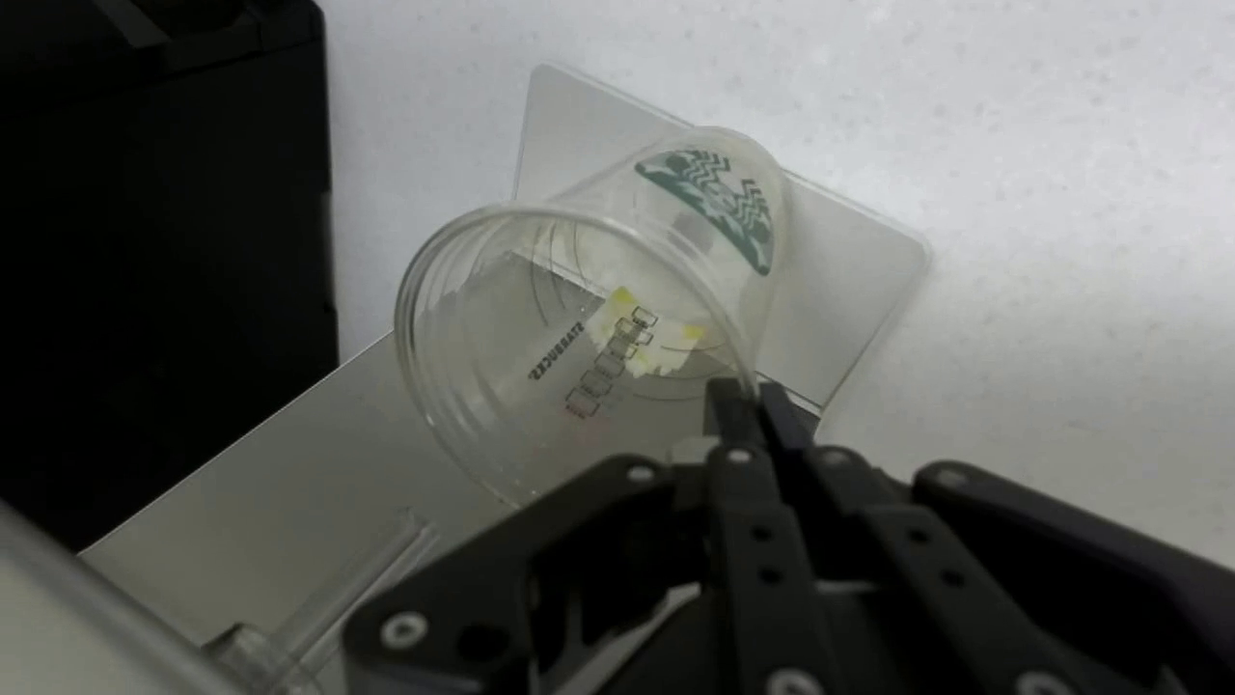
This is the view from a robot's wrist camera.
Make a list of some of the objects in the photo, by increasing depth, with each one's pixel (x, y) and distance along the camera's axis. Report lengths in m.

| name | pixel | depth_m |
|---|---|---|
| clear plastic tube | [288, 660] | 0.148 |
| black box | [165, 182] | 0.336 |

